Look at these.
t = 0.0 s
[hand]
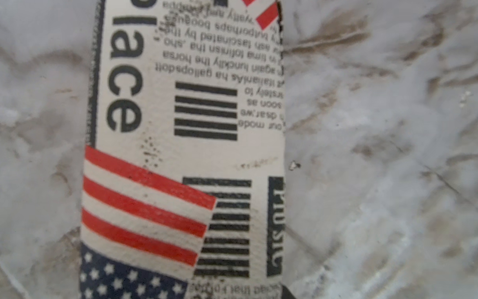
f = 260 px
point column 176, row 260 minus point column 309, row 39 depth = -4.6 cm
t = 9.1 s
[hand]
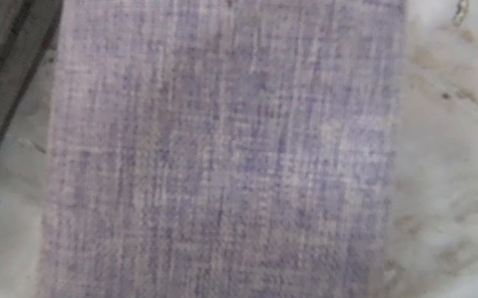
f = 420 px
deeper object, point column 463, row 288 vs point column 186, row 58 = Point column 463, row 288
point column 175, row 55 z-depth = 6.8 cm
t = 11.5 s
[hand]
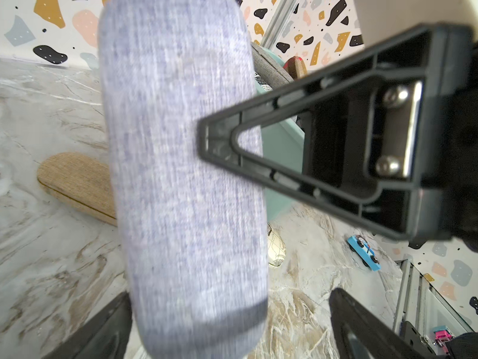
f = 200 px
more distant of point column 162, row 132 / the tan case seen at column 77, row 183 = The tan case seen at column 77, row 183
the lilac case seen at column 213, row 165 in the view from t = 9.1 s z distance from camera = 6.8 cm
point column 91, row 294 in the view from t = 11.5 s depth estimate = 19.6 cm
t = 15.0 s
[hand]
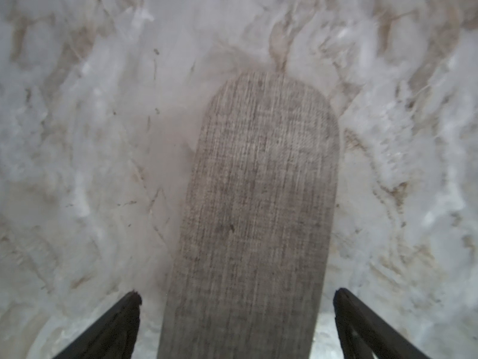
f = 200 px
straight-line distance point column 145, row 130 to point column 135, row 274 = 7.3 cm
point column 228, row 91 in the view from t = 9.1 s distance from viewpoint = 6.8 cm
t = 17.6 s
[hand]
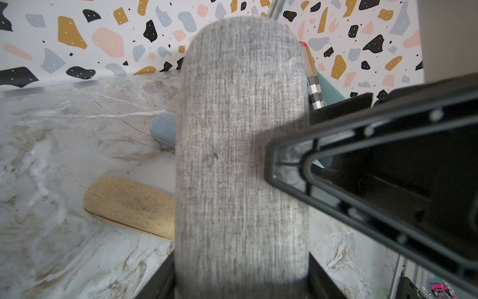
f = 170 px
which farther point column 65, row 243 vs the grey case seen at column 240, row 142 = Point column 65, row 243
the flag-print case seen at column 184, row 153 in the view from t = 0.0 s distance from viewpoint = 7.0 cm
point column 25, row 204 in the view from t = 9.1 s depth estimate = 10.7 cm
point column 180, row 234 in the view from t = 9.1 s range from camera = 6.7 cm
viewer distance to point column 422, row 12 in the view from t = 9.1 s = 9.7 cm
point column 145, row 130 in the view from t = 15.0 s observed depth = 11.0 cm
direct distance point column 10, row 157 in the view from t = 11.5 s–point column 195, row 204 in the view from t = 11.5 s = 30.8 cm
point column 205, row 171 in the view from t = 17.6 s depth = 6.9 cm
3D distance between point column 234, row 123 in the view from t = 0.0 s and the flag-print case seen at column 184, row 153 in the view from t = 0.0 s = 1.6 cm
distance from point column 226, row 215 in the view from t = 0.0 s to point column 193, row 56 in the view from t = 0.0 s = 4.2 cm
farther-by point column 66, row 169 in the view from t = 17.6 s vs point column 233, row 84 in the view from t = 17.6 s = 20.0 cm
